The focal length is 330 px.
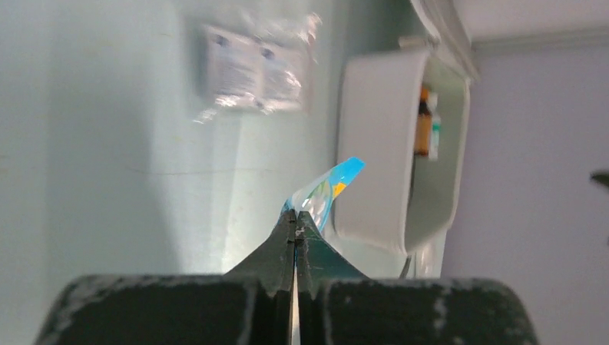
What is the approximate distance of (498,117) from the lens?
2.898ft

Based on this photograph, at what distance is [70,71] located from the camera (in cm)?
16.3

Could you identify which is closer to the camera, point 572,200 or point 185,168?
point 185,168

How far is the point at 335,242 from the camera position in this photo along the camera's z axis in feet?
1.307

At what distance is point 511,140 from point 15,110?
3.232ft

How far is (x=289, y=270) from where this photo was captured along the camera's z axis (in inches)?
3.24

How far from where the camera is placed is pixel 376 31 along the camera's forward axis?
1.396 feet

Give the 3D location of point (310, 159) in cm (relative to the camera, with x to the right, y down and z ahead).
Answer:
(0.6, -1.3, 33.8)

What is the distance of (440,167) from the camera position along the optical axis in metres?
0.540

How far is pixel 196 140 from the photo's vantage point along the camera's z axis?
227 millimetres

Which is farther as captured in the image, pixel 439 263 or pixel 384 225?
pixel 439 263

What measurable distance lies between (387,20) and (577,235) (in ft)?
2.371

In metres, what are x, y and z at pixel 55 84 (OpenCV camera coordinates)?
(-0.122, -0.043, 0.159)

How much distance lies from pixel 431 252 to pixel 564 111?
474 mm

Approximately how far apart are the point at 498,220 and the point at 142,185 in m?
0.923

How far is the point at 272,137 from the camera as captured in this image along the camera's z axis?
289 mm

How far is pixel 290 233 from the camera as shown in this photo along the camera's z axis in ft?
0.366

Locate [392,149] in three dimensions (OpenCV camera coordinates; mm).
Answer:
(88, -23, 331)

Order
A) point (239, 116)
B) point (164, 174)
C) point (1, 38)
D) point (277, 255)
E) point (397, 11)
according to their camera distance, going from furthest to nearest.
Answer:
point (397, 11), point (239, 116), point (164, 174), point (1, 38), point (277, 255)

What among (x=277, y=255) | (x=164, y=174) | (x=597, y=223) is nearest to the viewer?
(x=277, y=255)

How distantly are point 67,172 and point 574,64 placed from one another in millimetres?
1024

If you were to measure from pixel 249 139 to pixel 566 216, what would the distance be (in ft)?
2.850

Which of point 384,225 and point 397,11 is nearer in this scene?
point 384,225
